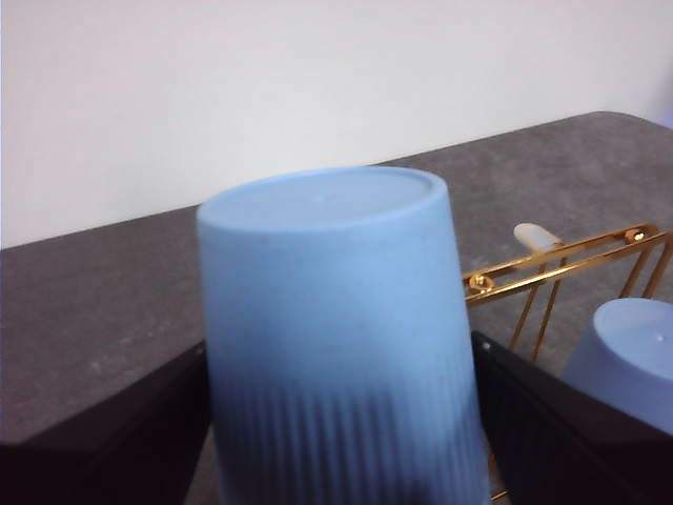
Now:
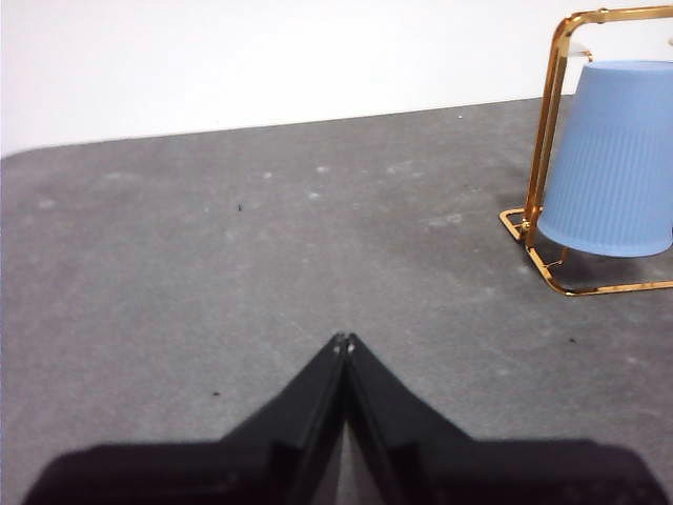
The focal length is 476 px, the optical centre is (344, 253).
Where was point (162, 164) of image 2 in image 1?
out of view
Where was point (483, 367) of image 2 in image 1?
out of view
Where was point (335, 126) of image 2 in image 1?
[49, 271]
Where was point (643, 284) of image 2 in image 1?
out of view
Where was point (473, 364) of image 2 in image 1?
out of view
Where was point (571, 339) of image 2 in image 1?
out of view
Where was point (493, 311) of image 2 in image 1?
out of view
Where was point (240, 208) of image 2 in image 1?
out of view
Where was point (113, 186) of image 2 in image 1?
out of view
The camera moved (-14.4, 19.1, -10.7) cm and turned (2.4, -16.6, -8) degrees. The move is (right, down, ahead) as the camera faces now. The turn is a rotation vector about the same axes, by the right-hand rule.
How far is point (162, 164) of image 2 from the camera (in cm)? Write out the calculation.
Same point in image 1: out of view, so can't triangulate
Estimated depth ≈ 59.4 cm
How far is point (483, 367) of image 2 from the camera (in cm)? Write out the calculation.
Same point in image 1: out of view, so can't triangulate
Estimated depth ≈ 28.5 cm
